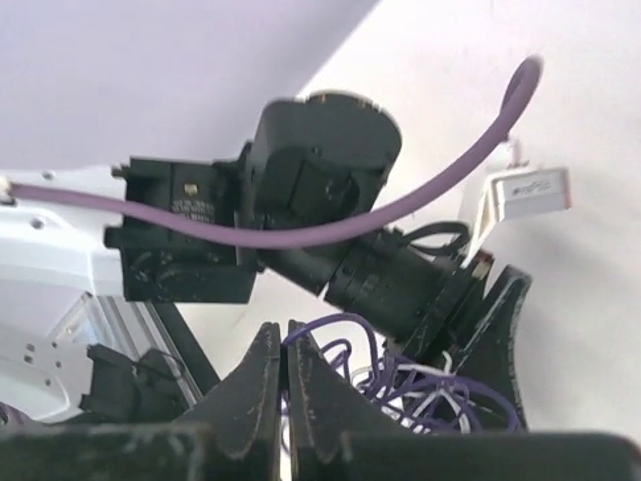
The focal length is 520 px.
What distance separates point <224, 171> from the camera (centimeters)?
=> 30.1 cm
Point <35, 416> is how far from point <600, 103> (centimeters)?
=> 57.5 cm
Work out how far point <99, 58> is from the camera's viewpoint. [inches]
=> 25.1 in
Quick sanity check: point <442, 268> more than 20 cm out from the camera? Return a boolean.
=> True
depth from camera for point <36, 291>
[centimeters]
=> 74.0 cm
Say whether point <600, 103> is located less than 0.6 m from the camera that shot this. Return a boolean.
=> True
